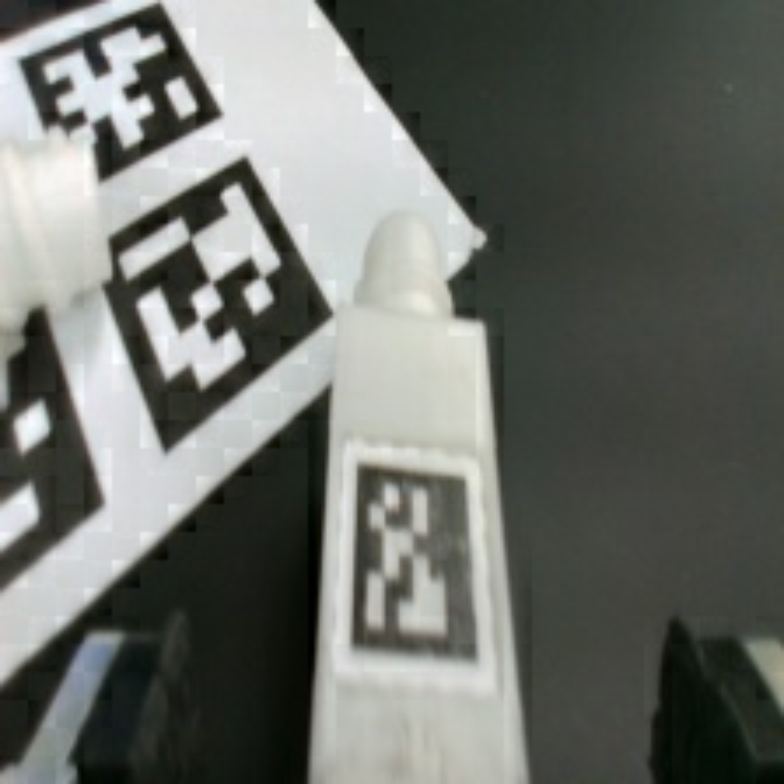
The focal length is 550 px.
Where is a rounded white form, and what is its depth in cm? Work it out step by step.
Location: (404, 271)
Edge pixels: (366, 254), (441, 269)
Size in the image = √((441 − 366)² + (269 − 254)²) = 76 px
Real size ≈ 1.8 cm
Distance from the camera = focal length × real size / size in the image = 550 × 1.8 / 76 = 13.0 cm
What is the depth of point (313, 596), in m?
0.119
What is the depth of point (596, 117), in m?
0.208
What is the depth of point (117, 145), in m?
0.170
